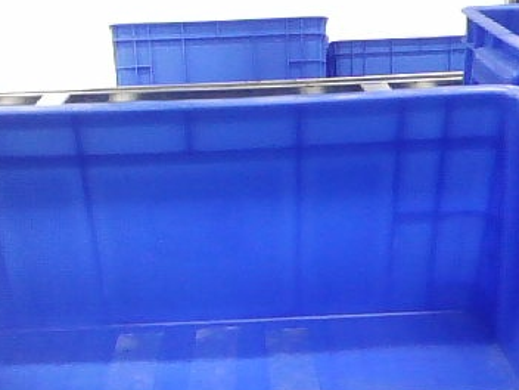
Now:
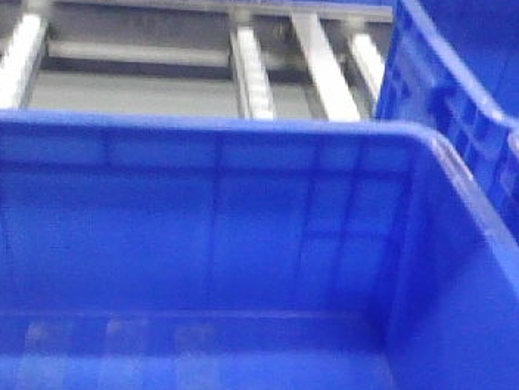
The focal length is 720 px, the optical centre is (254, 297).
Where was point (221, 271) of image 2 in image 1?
[311, 265]
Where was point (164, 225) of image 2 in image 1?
[249, 215]
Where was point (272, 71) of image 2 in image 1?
hidden
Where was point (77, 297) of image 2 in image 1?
[165, 304]
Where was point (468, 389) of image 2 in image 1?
out of view
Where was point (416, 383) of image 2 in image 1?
out of view
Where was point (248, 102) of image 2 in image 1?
hidden
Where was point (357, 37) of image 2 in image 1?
hidden
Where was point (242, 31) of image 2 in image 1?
hidden
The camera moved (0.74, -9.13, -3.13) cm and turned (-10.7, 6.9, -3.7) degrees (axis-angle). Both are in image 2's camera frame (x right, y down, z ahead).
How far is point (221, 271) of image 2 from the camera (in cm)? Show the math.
In image 1: (311, 265)
Lens distortion: small
Corrected for the turn = (311, 265) rotated by (10.7, -6.9, 3.7) degrees = (231, 129)
Disparity in y = 129 − 271 = -142 px
Pixels from centre = 129 − 297 = -168 px
Depth = (focal length × move down − pixels from centre × move ahead) / disparity = (720 × (-9.13) − (-168) × (-3.13)) / (-142) = (-6573.6 − 525.84) / (-142) = -7099.44 / (-142) = 50.0 cm
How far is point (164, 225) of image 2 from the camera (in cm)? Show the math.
In image 1: (249, 215)
Lens distortion: small
Corrected for the turn = (249, 215) rotated by (10.7, -6.9, 3.7) degrees = (170, 70)
Disparity in y = 70 − 225 = -155 px
Pixels from centre = 70 − 297 = -227 px
Depth = (focal length × move down − pixels from centre × move ahead) / disparity = (720 × (-9.13) − (-227) × (-3.13)) / (-155) = (-6573.6 − 710.51) / (-155) = -7284.11 / (-155) = 47.0 cm
